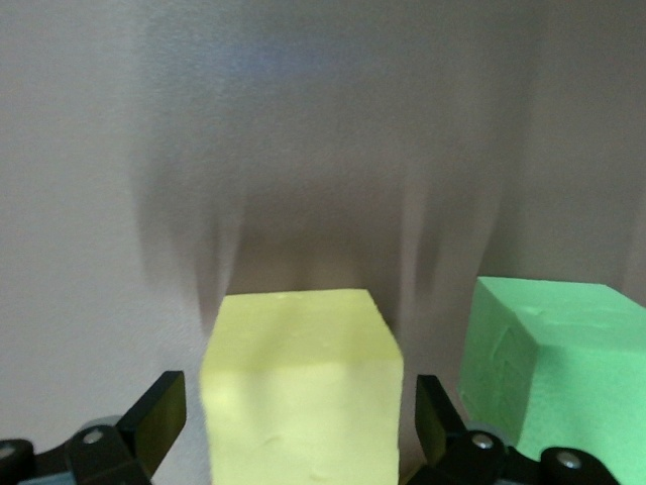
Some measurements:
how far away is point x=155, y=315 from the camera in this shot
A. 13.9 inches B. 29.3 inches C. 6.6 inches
C.
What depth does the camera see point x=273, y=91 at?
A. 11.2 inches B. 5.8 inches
B.
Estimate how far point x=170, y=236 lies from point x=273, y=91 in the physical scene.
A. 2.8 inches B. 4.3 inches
A.
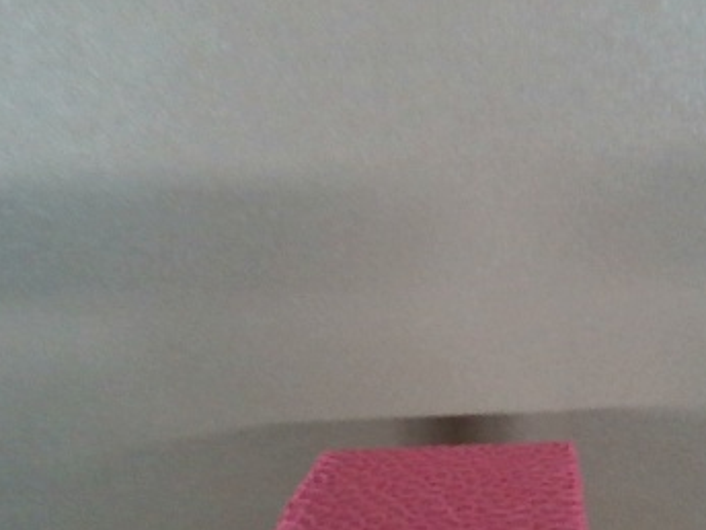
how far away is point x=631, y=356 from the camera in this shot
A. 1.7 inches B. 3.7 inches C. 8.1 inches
C.
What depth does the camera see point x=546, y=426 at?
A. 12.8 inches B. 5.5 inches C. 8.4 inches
C.
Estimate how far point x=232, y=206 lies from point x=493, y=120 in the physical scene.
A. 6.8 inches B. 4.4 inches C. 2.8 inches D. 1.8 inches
C.
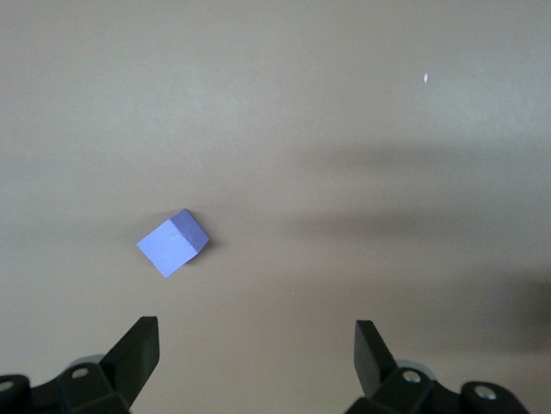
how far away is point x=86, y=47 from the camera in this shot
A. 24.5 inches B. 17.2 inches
B.
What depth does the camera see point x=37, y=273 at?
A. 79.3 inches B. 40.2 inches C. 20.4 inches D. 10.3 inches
C.
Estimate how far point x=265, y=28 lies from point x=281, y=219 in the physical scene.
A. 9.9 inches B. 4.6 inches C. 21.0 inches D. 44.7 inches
A.
